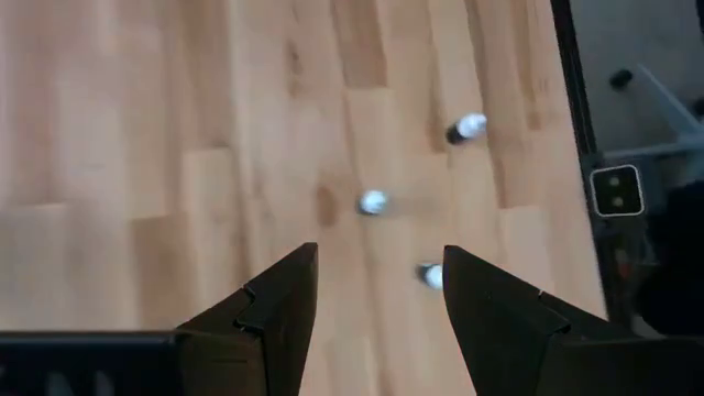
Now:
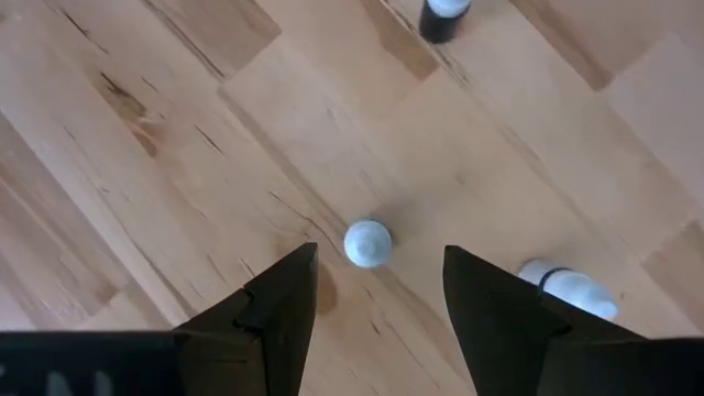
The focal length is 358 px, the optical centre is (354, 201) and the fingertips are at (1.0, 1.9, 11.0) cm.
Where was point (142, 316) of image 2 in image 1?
[229, 167]
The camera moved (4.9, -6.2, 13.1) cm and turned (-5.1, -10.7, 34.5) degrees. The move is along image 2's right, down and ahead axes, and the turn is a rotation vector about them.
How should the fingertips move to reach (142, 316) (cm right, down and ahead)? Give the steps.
Same point in image 1: (229, 167)
Lens distortion: small
Without the rotation = (229, 167) rotated by (5.1, 10.7, -34.5) degrees = (290, 194)
Shift in x = 290 − 142 = 148 px
Pixels from centre = 290 − 354 = -64 px
Depth = (focal length × move right − pixels from centre × move ahead) ÷ shift = (358 × 4.9 − (-64) × 13.1) ÷ 148 = (1754.2 − (-838.4)) ÷ 148 = 2592.6 ÷ 148 = 17.5 cm
Right of the camera ≈ -10.5 cm
Down from the camera ≈ 5.7 cm
From the fingertips = (right, down, depth) − fingertips = (-10.5, 5.7, 17.5) − (1.0, 1.9, 11.0) = (-11.5, 3.8, 6.5) cm
Between the fingers? no
